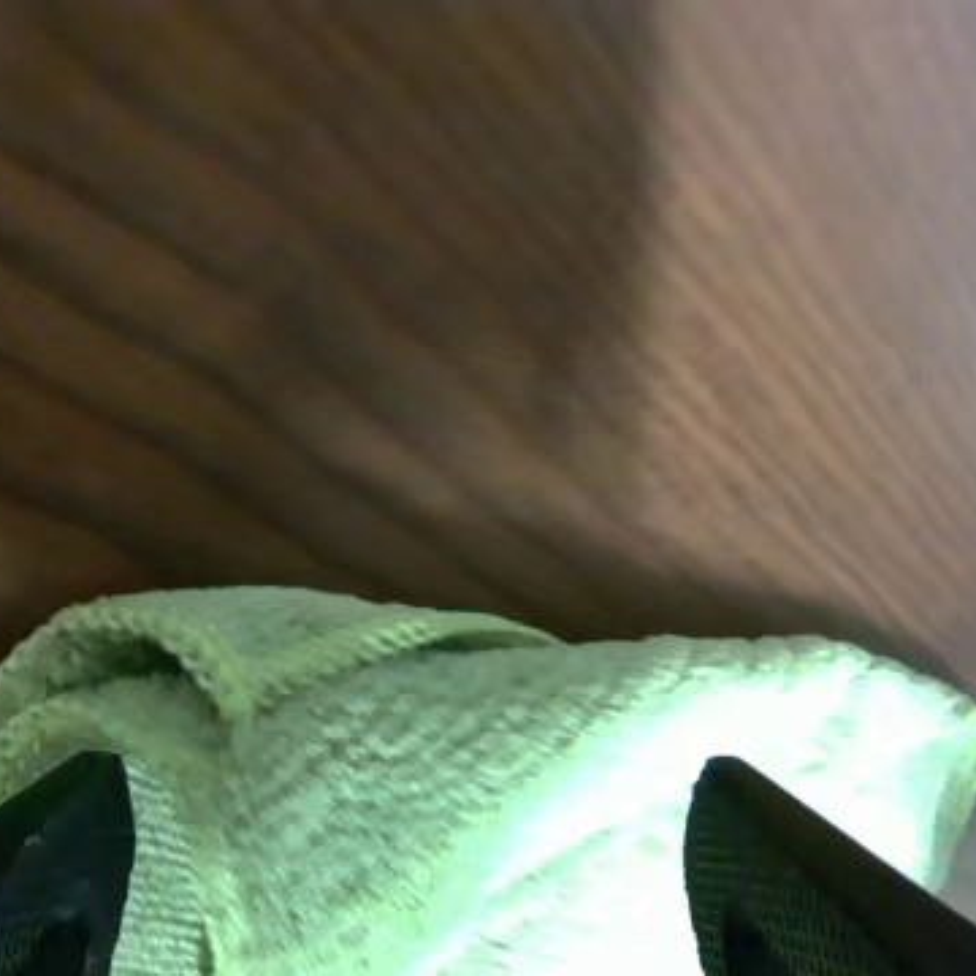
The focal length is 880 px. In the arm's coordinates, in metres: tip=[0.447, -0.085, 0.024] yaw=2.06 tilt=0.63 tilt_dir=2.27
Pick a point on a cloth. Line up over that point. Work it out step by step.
Cloth: at (413, 771)
Going straight down, the gripper lands at: (364, 776)
Error right in the image ≈ 0.008 m
Error up in the image ≈ -0.003 m
Image right, in the arm's axes = (cos(yaw), sin(yaw)) = (cos(2.06), sin(2.06)) = (-0.470, 0.883)
Image up, in the arm's axes = (-sin(yaw), cos(yaw)) = (-0.883, -0.470)
Move = error right × image right + error up × image up = 0.008 × (-0.470, 0.883) + (-0.003) × (-0.883, -0.470) = (-0.001, 0.008) m
Goal = tip + move = (0.447, -0.085) + (-0.001, 0.008) = (0.446, -0.077) m
Length of the move = √((-0.001)² + 0.008²) = 0.008 m
Already lined up (within 0.02 m)? 0.008 < 0.02, so yes
